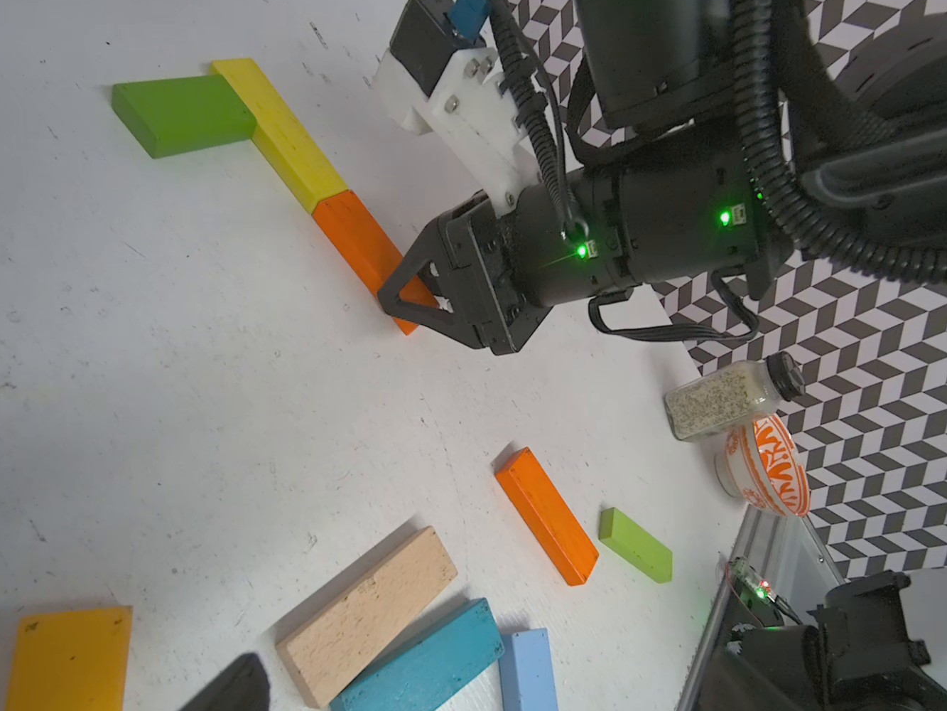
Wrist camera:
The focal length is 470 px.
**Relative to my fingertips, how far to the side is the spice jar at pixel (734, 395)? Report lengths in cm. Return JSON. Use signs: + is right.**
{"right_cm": 25.0}

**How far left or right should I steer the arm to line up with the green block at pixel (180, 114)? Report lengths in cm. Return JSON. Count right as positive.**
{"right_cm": -14.4}

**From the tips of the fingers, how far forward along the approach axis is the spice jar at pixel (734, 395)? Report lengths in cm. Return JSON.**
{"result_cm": 32.6}

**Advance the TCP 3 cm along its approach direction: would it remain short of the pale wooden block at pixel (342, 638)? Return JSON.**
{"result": true}

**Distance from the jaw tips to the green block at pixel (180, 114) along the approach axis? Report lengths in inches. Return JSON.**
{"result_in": 8.5}

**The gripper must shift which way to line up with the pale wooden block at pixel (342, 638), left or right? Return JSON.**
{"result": "left"}

